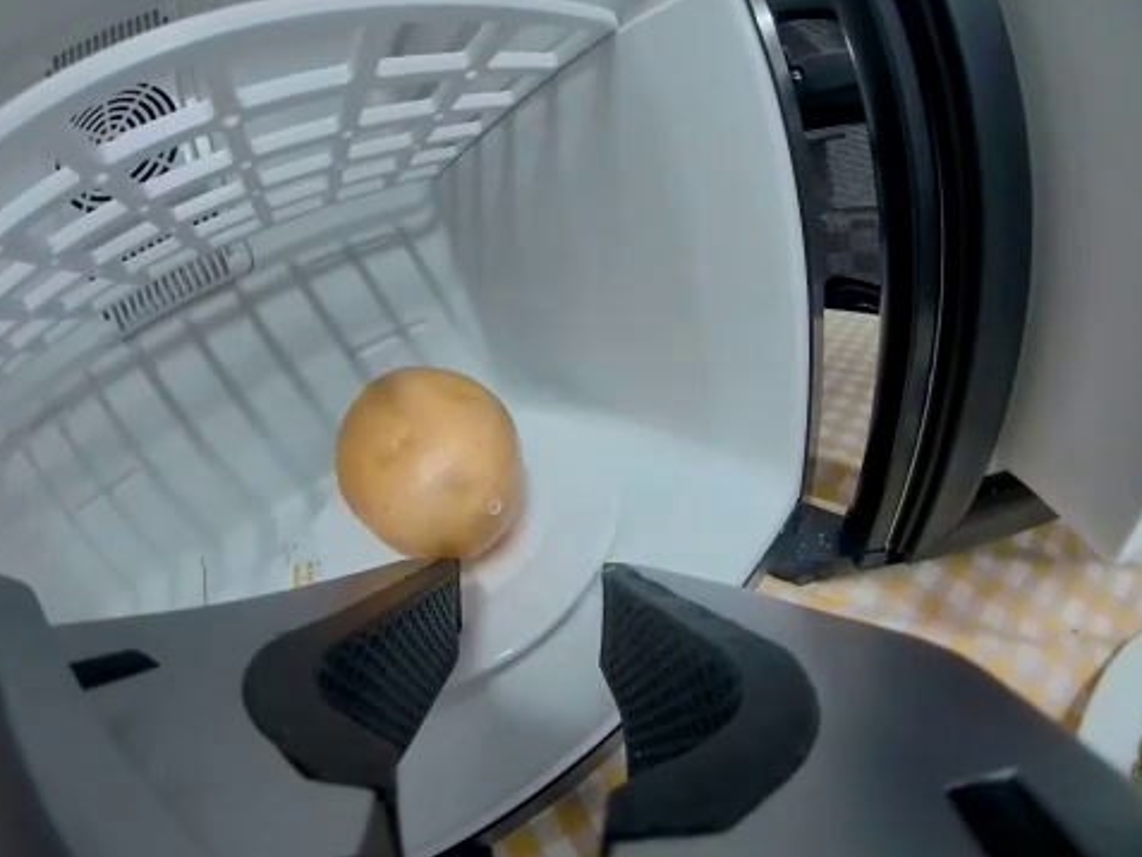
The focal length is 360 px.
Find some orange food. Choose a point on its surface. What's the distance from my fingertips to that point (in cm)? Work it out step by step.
Where the fingertips would meet: at (499, 561), depth ≈ 10.7 cm
Orange food: at (432, 475), depth ≈ 11.0 cm
Ahead = object depth - fingertip depth = 11.0 - 10.7 = 0.3 cm
Right of the fingertips ≈ -2.1 cm
Down from the fingertips ≈ -2.7 cm
Straight-line distance = sqrt(ahead^2 + right^2 + down^2) = sqrt(0.3^2 + (-2.1)^2 + (-2.7)^2) = 3.4 cm
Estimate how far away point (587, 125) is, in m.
0.11
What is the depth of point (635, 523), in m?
0.14
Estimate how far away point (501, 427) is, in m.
0.12
